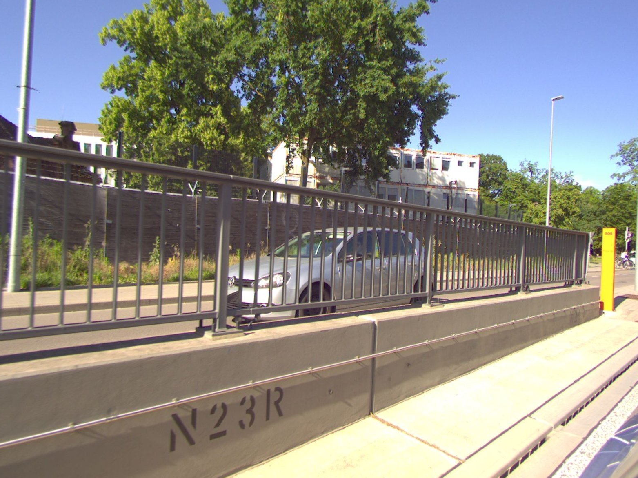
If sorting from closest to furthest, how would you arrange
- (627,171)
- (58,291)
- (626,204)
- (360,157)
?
(58,291) < (360,157) < (626,204) < (627,171)

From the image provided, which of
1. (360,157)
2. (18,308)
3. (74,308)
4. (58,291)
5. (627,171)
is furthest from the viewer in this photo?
(627,171)

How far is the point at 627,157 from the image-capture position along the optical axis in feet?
246

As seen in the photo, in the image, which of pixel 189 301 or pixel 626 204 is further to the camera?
pixel 626 204

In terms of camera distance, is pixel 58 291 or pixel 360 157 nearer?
pixel 58 291

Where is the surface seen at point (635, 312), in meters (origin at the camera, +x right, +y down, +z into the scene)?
(6.10, 1.37, 8.16)

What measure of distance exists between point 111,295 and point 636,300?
1089 centimetres

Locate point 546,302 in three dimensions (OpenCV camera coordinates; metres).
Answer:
(3.29, 0.89, 6.05)

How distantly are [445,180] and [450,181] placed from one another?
512 millimetres

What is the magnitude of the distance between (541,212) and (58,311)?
5428 cm

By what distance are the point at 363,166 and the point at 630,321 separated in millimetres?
26060

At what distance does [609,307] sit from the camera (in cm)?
846

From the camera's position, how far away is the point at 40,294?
275 inches

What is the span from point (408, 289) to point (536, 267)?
6.32ft

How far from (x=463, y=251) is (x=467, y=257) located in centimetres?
10

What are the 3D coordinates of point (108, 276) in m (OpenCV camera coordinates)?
(-4.64, 0.79, 8.72)

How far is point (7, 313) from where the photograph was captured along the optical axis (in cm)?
585

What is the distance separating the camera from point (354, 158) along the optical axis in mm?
28322

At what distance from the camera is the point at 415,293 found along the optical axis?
22.7 feet

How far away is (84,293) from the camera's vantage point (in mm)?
7276

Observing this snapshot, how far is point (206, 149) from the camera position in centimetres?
3358

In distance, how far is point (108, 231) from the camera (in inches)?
388

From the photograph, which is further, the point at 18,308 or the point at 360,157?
the point at 360,157
